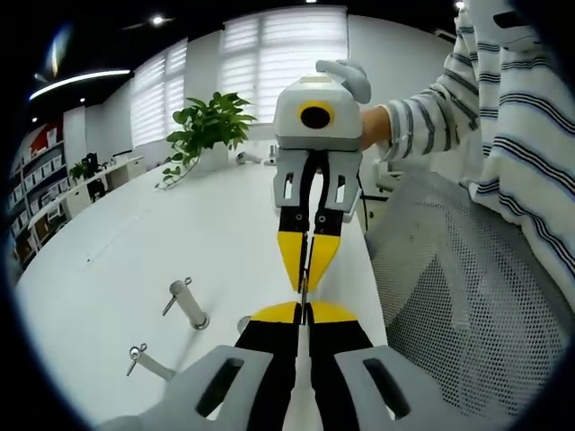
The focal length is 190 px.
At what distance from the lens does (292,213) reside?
0.155m

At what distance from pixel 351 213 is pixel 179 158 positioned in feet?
2.458

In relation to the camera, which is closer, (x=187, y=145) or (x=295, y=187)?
(x=295, y=187)

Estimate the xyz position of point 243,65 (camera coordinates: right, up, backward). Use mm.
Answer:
(-775, 2070, -1838)

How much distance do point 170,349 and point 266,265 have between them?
0.185 meters

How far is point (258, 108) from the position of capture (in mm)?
2135

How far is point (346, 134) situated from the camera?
5.60 inches

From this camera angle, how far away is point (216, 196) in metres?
0.512

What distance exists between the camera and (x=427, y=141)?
22.1 centimetres

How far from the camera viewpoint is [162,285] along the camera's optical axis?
216 mm

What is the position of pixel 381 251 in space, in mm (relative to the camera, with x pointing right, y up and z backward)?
(135, -54, -297)

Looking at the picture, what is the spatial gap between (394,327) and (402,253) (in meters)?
0.110

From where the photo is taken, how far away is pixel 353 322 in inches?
3.09

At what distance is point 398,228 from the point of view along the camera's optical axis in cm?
27.9

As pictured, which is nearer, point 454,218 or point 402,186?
point 454,218

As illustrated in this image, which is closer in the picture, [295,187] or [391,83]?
[295,187]

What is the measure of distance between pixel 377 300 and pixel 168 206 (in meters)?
0.554

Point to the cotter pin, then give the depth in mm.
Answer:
(304, 292), 138 mm
